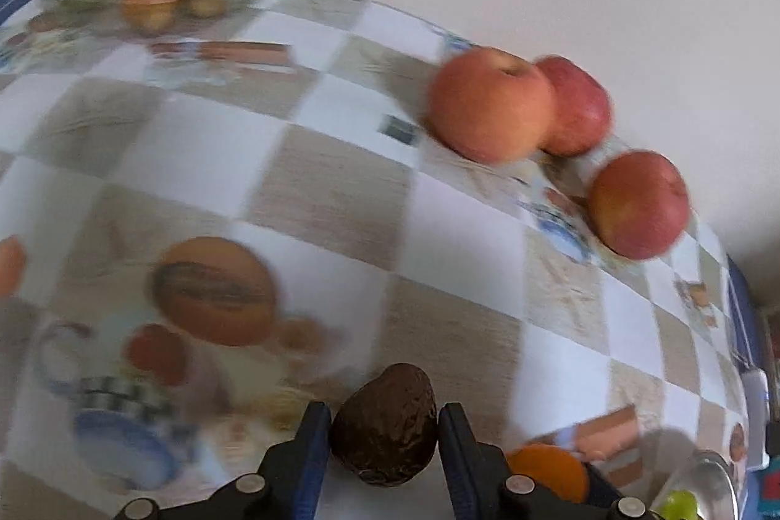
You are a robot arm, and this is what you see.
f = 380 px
Check whether the width of the dark brown fruit at [385, 431] is under 0.08 metres. Return JSON.

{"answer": true}

